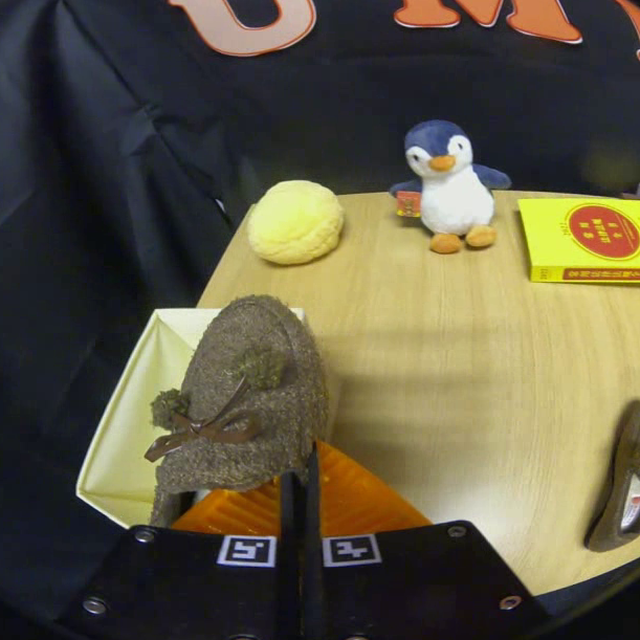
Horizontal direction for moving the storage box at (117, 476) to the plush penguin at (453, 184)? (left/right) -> right
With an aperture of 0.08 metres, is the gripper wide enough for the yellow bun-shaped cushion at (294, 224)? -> no
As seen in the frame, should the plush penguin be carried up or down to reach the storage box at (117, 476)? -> down
